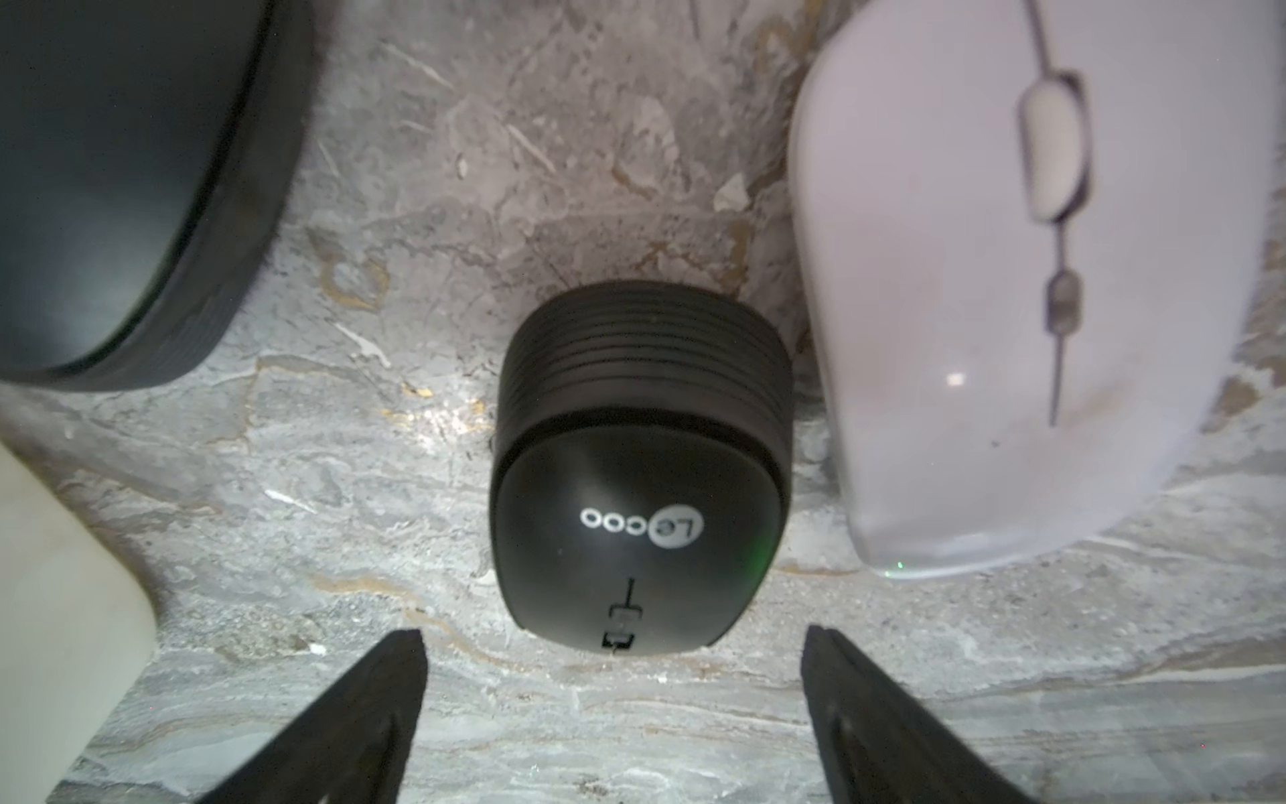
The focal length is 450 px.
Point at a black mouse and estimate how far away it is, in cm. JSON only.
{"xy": [639, 500], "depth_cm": 7.5}
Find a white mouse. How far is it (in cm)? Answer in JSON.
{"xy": [1009, 314], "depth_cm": 6.2}
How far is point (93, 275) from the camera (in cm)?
6.7
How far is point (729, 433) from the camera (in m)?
0.07
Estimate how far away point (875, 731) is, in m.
0.07
